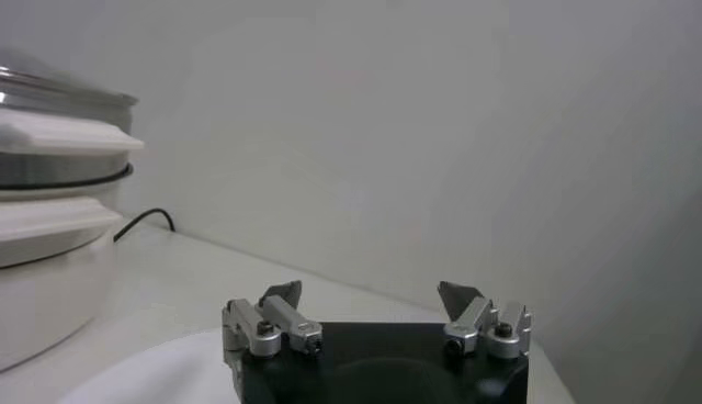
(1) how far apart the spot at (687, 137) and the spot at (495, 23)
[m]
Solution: 0.289
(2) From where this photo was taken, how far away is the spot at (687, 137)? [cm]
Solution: 46.2
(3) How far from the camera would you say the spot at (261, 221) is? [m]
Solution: 0.597
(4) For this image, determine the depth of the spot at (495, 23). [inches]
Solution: 19.3
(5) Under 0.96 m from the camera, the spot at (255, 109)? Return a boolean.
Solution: True
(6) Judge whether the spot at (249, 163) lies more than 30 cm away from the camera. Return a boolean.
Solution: True
